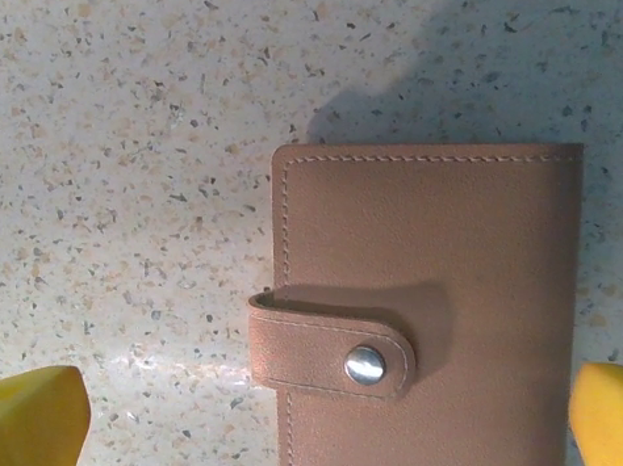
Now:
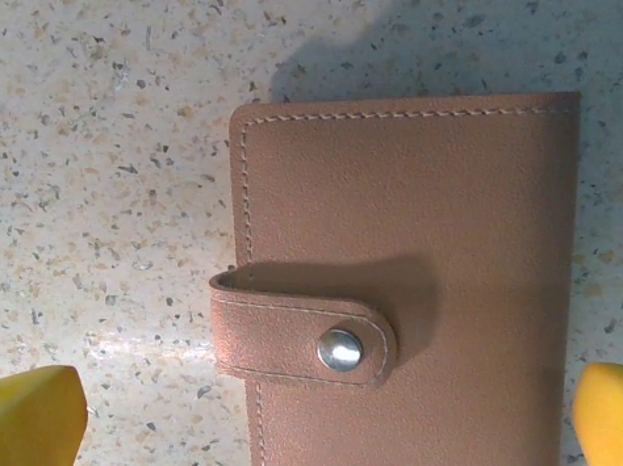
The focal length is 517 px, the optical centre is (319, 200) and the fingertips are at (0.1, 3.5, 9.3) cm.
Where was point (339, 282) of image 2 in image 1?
[366, 305]
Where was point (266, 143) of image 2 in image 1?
[304, 180]
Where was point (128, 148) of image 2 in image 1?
[179, 179]
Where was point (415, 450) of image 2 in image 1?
[431, 461]
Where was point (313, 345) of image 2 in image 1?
[341, 361]
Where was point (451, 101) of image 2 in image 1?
[468, 149]
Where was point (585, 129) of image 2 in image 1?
[589, 174]
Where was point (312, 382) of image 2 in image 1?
[338, 394]
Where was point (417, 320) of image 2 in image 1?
[435, 341]
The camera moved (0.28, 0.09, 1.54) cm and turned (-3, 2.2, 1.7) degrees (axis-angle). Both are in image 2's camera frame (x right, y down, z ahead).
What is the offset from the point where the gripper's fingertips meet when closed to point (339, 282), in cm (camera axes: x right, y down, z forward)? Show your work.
Same point in image 1: (366, 305)
Lens distortion: small
Corrected for the turn = (366, 305) rotated by (3, -2.2, -1.7) degrees = (348, 276)
Parallax in x = 348 − 339 = 9 px, too small to triangulate
Estimated depth ≈ 11.1 cm
Right of the camera = (x − centre x) × depth / focal length = (339 − 319) × 11.1 / 517 = 0.4 cm
Down from the camera = (y − centre y) × depth / focal length = (282 − 200) × 11.1 / 517 = 1.8 cm
From the fingertips = (right, down, depth) − fingertips = (0.4, 1.8, 11.1) − (0.1, 3.5, 9.3) = (0.3, -1.7, 1.8) cm
Between the fingers? no
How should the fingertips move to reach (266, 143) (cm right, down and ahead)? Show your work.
Same point in image 1: (304, 180)
Lens distortion: small
Corrected for the turn = (304, 180) rotated by (3, -2.2, -1.7) degrees = (283, 153)
Parallax in x = 283 − 266 = 17 px
Pixels from centre = 283 − 319 = -36 px
Depth = (focal length × move right − pixels from centre × move ahead) / parallax = (517 × 0.28 − (-36) × 1.54) / 17 = (144.76 − (-55.44)) / 17 = 200.2 / 17 = 11.8 cm
Right of the camera = (x − centre x) × depth / focal length = (266 − 319) × 11.8 / 517 = -1.2 cm
Down from the camera = (y − centre y) × depth / focal length = (143 − 200) × 11.8 / 517 = -1.3 cm
From the fingertips = (right, down, depth) − fingertips = (-1.2, -1.3, 11.8) − (0.1, 3.5, 9.3) = (-1.3, -4.8, 2.5) cm
Between the fingers? no
